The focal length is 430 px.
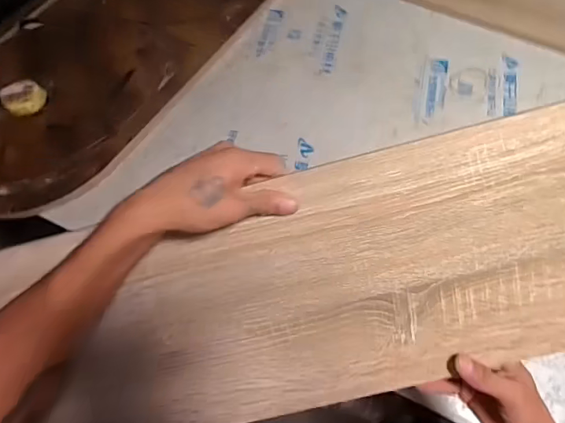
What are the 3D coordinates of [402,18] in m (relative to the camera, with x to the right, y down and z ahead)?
(0.289, -0.468, 0.960)

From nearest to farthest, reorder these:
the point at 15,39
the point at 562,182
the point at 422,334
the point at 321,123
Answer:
the point at 562,182, the point at 422,334, the point at 321,123, the point at 15,39

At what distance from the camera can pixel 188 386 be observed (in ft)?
1.601

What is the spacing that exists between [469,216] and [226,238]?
227 mm

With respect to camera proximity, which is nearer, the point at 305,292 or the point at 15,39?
the point at 305,292

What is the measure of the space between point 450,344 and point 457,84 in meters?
0.654

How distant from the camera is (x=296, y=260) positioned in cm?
42.0

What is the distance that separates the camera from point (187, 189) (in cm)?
36.3

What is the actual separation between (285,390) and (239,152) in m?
0.249

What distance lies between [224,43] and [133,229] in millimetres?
777

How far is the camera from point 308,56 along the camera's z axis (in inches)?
38.27

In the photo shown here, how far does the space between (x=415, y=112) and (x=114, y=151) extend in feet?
2.062

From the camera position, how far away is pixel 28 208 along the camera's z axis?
3.134ft

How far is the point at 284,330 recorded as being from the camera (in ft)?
1.464

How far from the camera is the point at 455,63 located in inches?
34.66

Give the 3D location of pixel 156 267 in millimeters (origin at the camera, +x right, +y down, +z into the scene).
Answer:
(-115, 51, 452)

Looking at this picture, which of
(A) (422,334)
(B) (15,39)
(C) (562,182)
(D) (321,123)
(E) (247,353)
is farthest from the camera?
(B) (15,39)

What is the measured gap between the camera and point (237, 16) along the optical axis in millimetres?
1042

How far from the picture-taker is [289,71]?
962 mm

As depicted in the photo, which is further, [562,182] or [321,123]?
[321,123]

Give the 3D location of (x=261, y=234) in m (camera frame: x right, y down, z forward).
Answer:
(-0.016, 0.020, 0.418)

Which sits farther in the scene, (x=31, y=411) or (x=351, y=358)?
(x=351, y=358)

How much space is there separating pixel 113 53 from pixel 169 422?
0.838 metres
